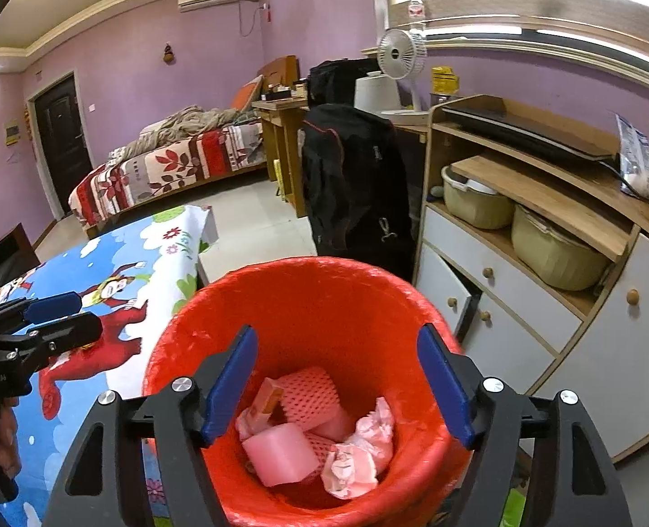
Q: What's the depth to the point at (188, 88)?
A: Looks like 2726 mm.
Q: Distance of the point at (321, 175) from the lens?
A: Close to 792 mm.
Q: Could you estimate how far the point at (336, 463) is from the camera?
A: Looks like 281 mm.
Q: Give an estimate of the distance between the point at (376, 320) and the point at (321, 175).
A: Straight line: 600 mm.
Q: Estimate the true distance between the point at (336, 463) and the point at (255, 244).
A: My estimate is 1395 mm.
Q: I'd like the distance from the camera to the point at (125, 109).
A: Somewhere near 2505 mm.
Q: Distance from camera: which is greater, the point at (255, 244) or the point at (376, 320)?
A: I'd go with the point at (255, 244).
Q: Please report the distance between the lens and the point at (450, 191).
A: About 567 mm.
